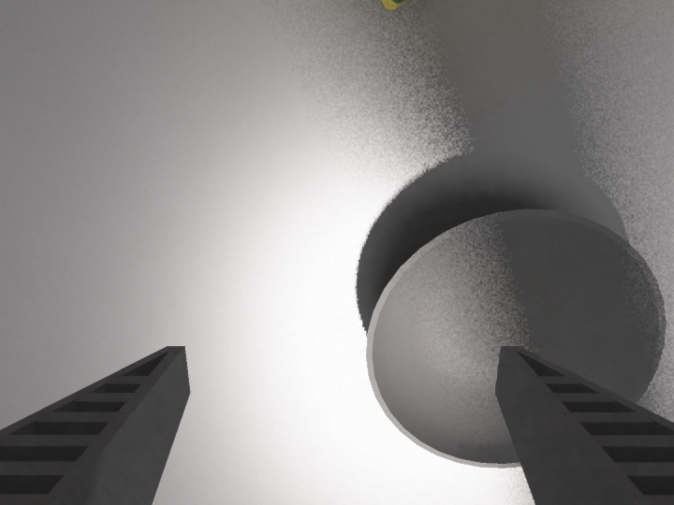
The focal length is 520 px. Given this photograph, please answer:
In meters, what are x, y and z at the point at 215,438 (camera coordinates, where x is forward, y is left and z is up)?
(0.304, 0.071, -0.109)

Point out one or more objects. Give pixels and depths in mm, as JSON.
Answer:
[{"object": "bowl", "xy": [508, 299], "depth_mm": 266}]

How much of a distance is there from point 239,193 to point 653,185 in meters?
0.199

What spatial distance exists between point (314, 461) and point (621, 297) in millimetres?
192

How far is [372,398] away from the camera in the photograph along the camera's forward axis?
0.963ft

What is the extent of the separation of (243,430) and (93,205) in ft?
0.493

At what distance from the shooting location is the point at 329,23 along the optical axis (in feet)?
0.740

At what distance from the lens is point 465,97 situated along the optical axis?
23.6 centimetres

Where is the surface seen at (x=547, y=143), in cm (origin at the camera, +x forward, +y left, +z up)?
(24.2, -9.8, 5.1)

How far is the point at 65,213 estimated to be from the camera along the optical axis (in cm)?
25.7

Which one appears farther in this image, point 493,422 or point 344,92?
point 493,422

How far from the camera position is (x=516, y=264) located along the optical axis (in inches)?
10.21

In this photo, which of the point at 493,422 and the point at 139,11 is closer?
the point at 139,11

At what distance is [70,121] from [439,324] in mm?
205

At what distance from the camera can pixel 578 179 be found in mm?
248

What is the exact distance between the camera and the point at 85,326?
280mm

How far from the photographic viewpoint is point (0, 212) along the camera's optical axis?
258 mm

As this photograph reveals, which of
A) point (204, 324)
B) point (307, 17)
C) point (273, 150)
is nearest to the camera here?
point (307, 17)
